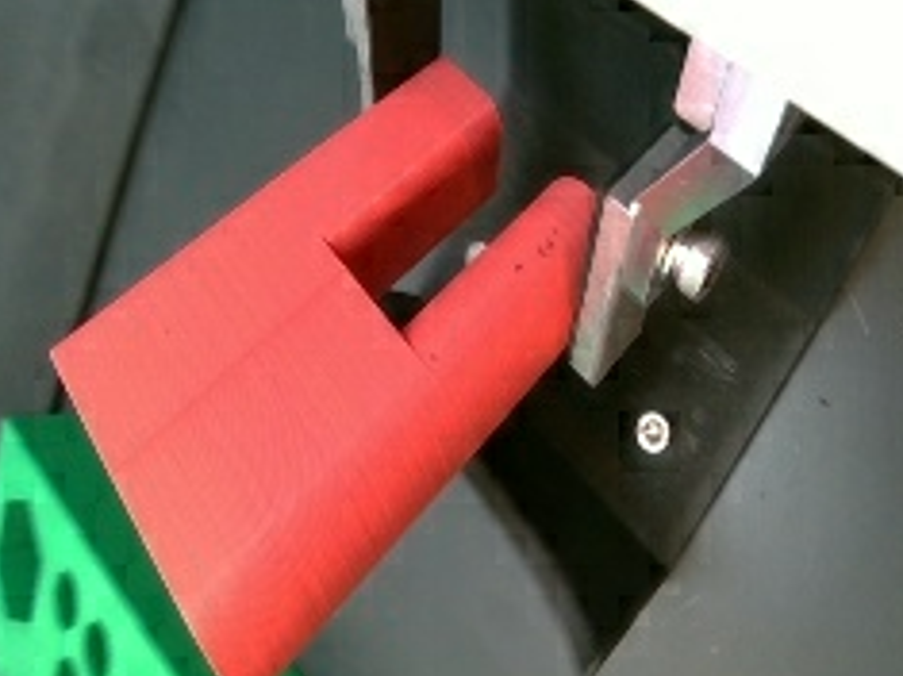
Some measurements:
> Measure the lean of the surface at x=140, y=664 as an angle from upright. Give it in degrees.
approx. 90 degrees
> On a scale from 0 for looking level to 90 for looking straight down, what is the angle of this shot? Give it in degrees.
approx. 58 degrees
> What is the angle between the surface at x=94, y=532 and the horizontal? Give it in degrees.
approx. 88 degrees
